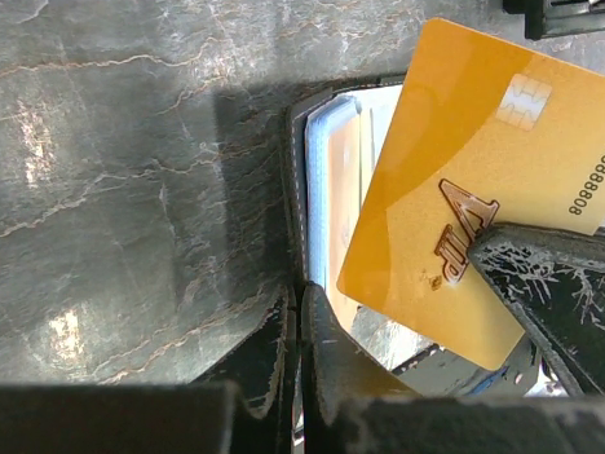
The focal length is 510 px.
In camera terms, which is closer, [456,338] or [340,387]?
[340,387]

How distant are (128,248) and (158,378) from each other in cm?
4.8

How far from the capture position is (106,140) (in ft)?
0.461

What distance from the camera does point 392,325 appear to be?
0.270 m

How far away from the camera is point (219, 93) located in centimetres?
16.3

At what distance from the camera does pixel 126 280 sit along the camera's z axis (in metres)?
0.154

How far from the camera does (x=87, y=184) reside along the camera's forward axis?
0.139m

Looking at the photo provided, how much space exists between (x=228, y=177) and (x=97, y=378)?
0.075m

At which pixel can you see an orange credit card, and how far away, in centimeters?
(493, 167), 12.8 centimeters

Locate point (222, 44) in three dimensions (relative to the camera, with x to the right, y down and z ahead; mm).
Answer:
(-25, -57, 159)

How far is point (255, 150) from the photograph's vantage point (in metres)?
0.178

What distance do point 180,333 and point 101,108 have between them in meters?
0.078

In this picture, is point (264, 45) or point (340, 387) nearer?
point (340, 387)

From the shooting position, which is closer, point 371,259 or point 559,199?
point 559,199

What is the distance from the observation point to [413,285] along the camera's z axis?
0.145 m

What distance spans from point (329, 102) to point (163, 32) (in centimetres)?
6.2

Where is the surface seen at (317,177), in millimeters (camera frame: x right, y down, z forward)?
(5, -15, 156)

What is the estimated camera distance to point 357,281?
5.96 inches
